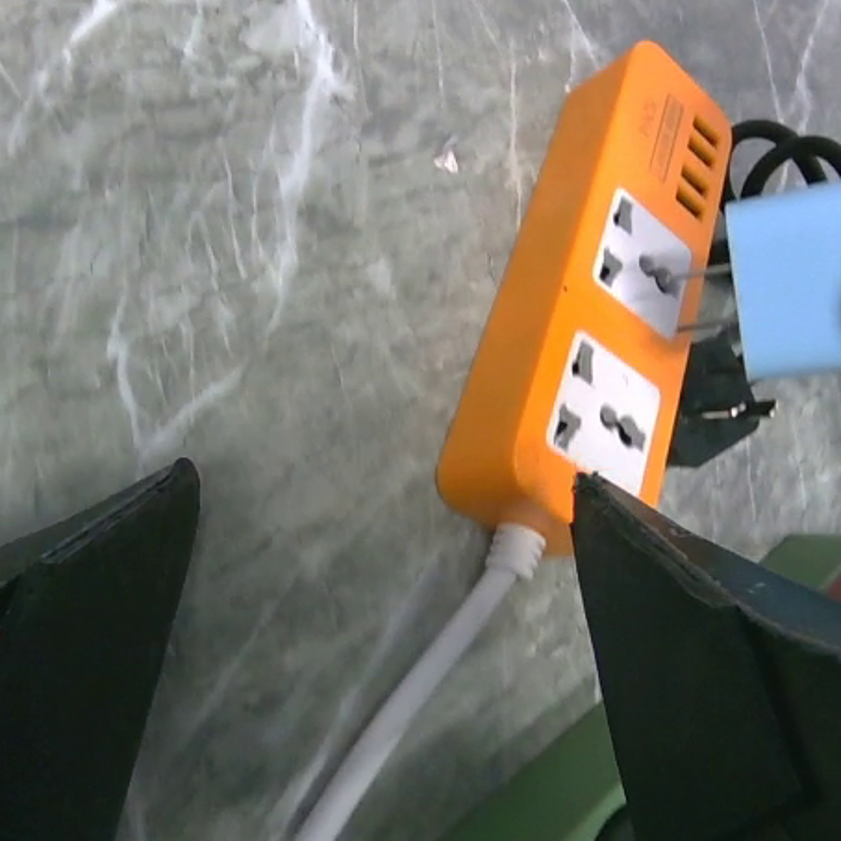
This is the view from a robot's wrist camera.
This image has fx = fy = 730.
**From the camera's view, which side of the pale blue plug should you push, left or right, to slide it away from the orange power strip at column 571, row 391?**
left

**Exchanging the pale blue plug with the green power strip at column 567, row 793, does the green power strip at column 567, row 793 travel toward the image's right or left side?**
right

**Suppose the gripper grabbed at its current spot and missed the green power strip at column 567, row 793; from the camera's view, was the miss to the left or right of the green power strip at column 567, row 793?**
left

